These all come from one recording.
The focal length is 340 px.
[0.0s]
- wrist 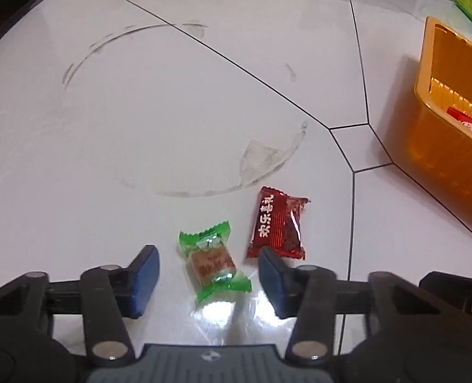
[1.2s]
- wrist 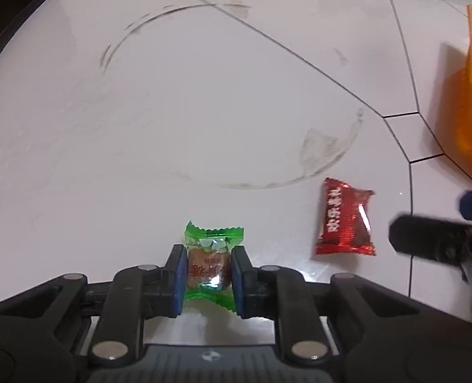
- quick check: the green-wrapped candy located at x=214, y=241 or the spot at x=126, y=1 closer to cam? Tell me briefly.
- The green-wrapped candy located at x=214, y=241 is closer.
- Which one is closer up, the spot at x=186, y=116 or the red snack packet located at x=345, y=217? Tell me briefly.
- The red snack packet located at x=345, y=217, I think.
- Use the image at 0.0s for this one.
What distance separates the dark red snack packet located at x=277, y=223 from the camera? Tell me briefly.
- 0.204 m.
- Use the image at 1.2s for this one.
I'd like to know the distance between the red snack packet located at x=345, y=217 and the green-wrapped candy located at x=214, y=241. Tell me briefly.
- I'd say 0.080 m.
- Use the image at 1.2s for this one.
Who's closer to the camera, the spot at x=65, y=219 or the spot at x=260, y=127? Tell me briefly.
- It's the spot at x=65, y=219.
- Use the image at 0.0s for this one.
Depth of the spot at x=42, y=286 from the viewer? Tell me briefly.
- About 0.082 m.
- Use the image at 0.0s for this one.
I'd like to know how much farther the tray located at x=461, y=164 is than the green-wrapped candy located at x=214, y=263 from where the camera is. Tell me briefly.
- My estimate is 0.054 m.
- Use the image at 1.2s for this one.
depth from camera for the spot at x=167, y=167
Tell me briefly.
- Its depth is about 0.209 m.
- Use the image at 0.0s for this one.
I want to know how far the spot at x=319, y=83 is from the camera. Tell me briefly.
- Depth: 0.306 m.
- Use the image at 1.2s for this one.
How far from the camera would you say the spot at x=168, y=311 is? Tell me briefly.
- The camera is 0.103 m from the spot at x=168, y=311.
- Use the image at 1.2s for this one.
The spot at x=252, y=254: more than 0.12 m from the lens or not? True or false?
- true
